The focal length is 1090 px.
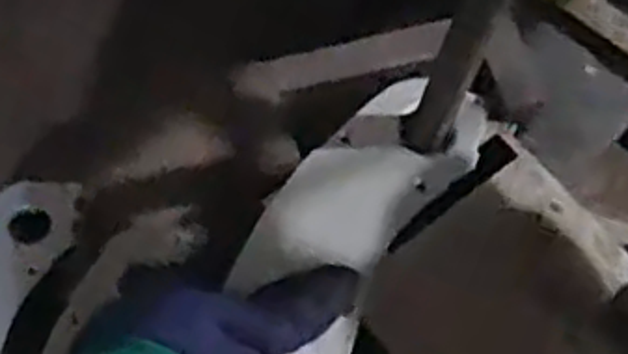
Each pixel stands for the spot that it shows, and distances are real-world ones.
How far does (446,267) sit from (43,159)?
0.290 meters

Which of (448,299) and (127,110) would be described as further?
(127,110)

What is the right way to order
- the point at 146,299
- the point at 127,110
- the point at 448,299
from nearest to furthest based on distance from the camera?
the point at 146,299, the point at 448,299, the point at 127,110

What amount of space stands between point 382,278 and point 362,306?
0.018m

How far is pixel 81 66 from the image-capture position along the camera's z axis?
694 millimetres

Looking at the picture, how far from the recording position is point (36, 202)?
0.615 metres

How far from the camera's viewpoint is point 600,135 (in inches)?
23.51

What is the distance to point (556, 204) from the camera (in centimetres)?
52.8

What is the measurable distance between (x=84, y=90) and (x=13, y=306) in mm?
166

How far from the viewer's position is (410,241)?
509mm

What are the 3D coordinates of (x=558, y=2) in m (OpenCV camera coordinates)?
(0.126, -0.091, 0.585)

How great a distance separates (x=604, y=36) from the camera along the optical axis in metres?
0.590

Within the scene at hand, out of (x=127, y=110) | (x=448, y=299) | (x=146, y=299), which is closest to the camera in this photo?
(x=146, y=299)

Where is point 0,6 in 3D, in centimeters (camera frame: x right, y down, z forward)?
(-20.3, -11.1, 68.9)

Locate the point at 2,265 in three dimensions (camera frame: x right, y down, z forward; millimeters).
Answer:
(-173, 49, 594)

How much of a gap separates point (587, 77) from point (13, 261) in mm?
327

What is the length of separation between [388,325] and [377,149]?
8.1 centimetres

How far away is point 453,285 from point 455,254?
0.014 metres

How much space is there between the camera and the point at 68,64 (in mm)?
693

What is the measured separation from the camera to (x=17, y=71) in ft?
2.250

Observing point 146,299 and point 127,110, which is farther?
point 127,110

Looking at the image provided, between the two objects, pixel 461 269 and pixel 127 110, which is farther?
pixel 127 110

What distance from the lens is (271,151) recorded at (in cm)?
50.9
